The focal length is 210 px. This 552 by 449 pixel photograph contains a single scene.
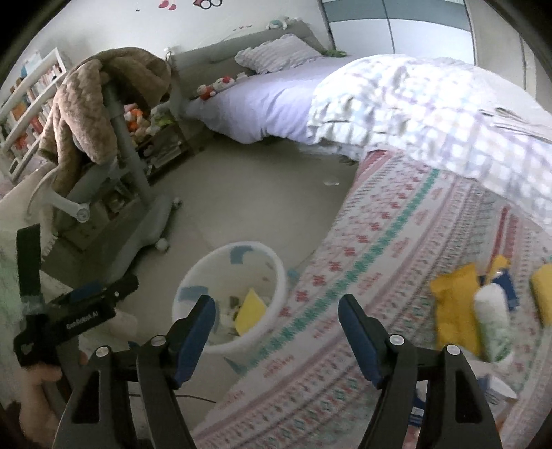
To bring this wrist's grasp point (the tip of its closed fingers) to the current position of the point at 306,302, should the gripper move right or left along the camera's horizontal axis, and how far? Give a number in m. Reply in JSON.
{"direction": "right", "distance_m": 0.032}

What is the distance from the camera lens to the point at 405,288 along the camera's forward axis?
21.3cm

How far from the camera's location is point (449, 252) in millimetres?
217

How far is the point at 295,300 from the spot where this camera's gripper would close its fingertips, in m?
0.122

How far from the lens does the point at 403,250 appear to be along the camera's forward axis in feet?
0.793

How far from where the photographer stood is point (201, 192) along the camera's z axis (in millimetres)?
1058

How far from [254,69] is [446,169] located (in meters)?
1.509

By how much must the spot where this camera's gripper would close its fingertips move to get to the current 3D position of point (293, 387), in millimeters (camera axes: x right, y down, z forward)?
(15, 112, 54)

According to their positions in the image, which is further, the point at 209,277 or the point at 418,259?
the point at 209,277

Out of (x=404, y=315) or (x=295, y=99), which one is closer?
(x=404, y=315)

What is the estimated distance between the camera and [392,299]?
211 millimetres

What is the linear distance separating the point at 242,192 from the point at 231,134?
0.404m

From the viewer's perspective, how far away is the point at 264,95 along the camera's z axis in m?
0.674

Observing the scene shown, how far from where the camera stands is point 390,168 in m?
0.336

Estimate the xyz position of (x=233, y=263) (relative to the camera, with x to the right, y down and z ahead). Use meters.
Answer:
(-0.079, 0.035, 0.368)

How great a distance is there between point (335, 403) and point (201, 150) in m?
1.702

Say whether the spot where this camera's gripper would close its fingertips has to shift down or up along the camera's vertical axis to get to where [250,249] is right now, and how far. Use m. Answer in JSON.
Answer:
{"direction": "up", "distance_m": 0.026}

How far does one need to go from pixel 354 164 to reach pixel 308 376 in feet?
2.923

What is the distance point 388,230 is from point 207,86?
1302 millimetres

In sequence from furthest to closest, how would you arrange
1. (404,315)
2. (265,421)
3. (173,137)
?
(173,137), (404,315), (265,421)

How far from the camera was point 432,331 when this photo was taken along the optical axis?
17.3 cm

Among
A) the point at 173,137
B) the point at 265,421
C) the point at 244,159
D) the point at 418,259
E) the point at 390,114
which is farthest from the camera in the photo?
the point at 173,137

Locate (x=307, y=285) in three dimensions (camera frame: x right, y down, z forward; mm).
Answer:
(36, 51, 253)

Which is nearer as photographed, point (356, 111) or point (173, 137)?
point (356, 111)

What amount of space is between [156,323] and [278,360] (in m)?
0.638

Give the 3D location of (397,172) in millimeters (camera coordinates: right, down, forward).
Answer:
(214, -126, 325)

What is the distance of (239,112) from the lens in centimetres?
84.5
